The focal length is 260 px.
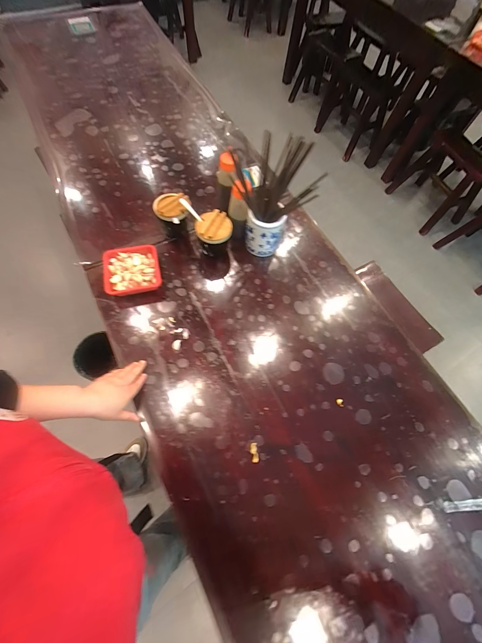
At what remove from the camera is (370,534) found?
0.491 m

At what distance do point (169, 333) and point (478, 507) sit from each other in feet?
2.431

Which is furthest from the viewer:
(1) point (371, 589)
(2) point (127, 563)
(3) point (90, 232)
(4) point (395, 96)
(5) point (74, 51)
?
(4) point (395, 96)

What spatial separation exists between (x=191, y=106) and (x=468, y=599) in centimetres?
154.3

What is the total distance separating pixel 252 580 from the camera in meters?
0.457

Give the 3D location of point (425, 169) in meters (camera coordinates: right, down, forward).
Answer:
(1.175, -0.963, 1.638)

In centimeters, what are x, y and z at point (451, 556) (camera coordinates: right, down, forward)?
(39.9, 44.4, 48.8)

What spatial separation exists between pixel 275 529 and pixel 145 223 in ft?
2.606

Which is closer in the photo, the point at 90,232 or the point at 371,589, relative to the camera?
the point at 371,589

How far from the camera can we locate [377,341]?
0.647 meters

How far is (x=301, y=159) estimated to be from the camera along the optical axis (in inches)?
22.40

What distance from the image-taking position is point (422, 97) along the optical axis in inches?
59.05

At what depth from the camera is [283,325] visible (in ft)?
2.139

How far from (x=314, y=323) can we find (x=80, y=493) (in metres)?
0.564

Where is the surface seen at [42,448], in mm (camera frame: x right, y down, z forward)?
(-196, 125, 254)

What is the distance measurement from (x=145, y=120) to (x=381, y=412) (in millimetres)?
1156

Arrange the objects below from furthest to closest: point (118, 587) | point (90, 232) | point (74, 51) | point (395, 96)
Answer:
point (395, 96), point (74, 51), point (90, 232), point (118, 587)

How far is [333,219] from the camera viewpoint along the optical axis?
1712 mm

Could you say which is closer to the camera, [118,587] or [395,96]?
[118,587]

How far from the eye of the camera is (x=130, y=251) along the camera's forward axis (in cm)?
65.5

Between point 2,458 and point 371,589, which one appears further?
point 371,589

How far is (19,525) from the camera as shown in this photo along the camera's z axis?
190mm

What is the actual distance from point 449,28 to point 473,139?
0.592 meters
